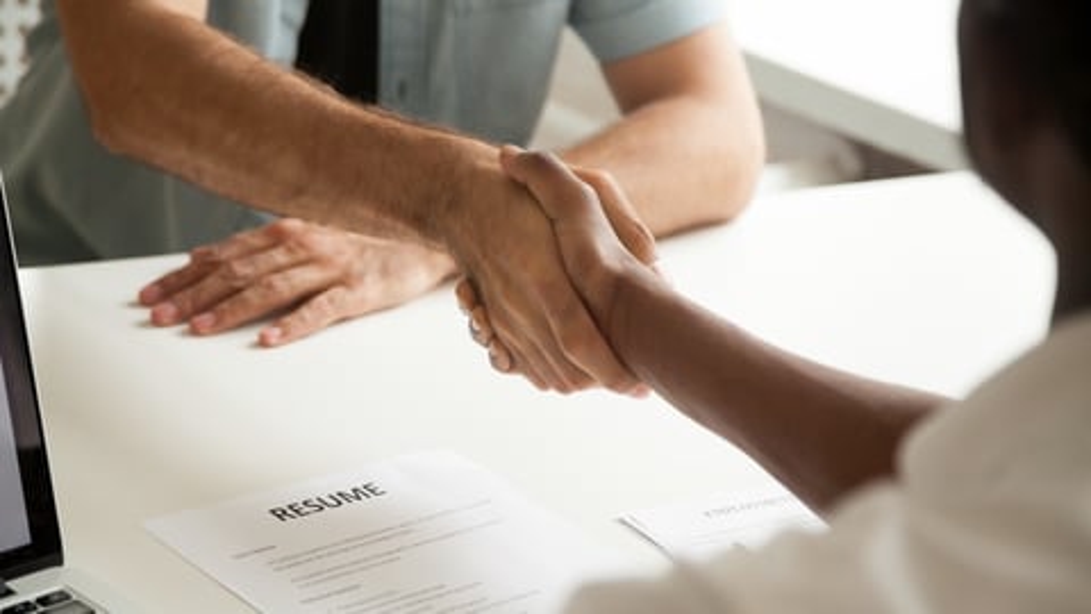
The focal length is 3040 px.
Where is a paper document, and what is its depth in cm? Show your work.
Position in the image: (721, 521)
Opposite edges: (626, 524), (812, 512)
Apparent size = √((812 − 626)² + (524 − 512)²) = 186 px
Real size ≈ 14.0 cm
Distance from the camera = focal length × real size / apparent size = 3040 × 14.0 / 186 = 228.8 cm
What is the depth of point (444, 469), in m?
2.33
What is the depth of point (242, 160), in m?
2.67
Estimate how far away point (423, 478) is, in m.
2.32
